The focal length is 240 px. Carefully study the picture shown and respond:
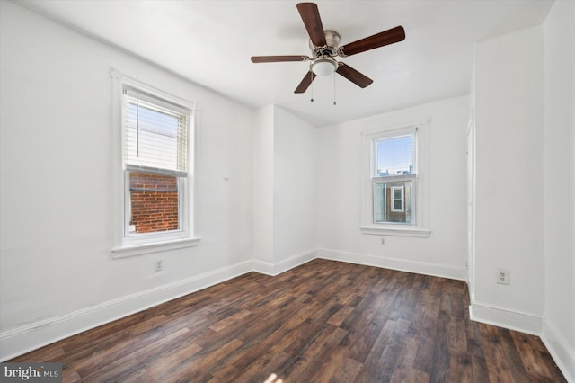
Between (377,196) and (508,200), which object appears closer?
(508,200)

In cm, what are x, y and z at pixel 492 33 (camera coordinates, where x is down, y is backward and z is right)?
(-144, -218, 188)

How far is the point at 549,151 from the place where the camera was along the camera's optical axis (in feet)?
6.44

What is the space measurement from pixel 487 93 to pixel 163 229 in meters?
3.75

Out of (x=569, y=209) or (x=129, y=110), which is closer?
(x=569, y=209)

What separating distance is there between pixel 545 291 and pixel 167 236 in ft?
12.4

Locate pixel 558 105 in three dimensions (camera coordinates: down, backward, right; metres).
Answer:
(-0.66, -1.83, 2.07)

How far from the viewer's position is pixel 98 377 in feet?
5.22

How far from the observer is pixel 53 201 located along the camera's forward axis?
2.01m

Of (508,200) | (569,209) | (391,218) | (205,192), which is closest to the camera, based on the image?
(569,209)

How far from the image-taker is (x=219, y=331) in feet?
7.04

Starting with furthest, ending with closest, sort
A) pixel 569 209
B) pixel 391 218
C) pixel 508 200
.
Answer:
pixel 391 218 → pixel 508 200 → pixel 569 209

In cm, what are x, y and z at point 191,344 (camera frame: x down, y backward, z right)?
(125, -195, -78)

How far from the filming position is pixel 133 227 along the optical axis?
2596 millimetres

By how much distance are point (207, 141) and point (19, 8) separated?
190cm

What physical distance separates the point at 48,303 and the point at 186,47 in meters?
2.57

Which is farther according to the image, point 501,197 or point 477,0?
point 501,197

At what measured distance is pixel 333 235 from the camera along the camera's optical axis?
15.4 feet

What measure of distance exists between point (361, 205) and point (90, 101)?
4.01 metres

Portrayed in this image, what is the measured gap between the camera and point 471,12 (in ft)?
6.31

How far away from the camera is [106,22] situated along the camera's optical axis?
6.72ft

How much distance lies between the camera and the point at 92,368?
1.68 meters

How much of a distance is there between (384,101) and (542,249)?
8.39ft
